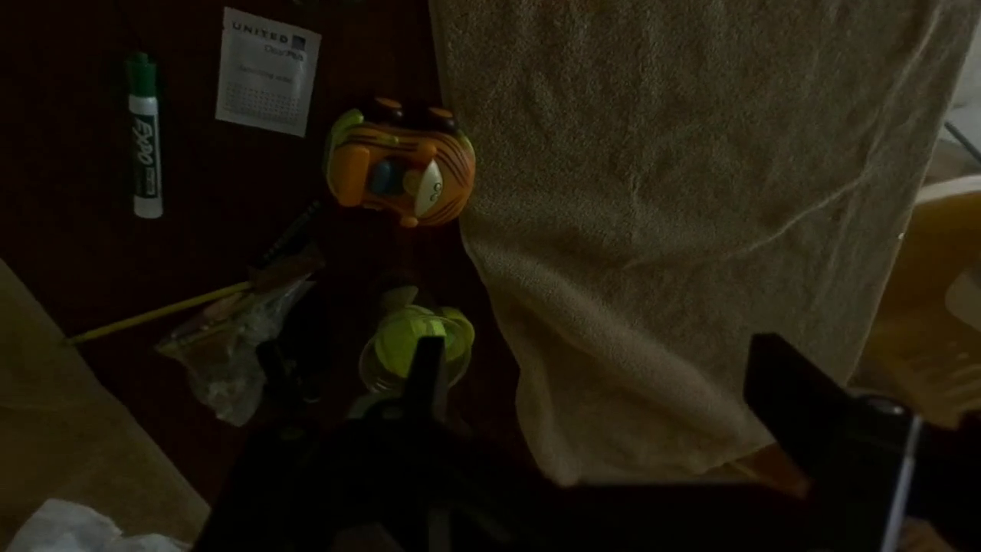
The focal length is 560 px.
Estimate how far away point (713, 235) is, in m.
0.637
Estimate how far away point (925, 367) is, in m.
1.446
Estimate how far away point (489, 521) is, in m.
0.082
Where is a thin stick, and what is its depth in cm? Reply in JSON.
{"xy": [160, 311], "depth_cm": 49.2}
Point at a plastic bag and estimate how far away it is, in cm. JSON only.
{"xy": [237, 346], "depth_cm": 47.8}
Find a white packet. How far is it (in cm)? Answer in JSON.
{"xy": [268, 73], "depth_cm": 41.4}
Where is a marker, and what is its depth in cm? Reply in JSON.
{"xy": [145, 145], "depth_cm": 40.6}
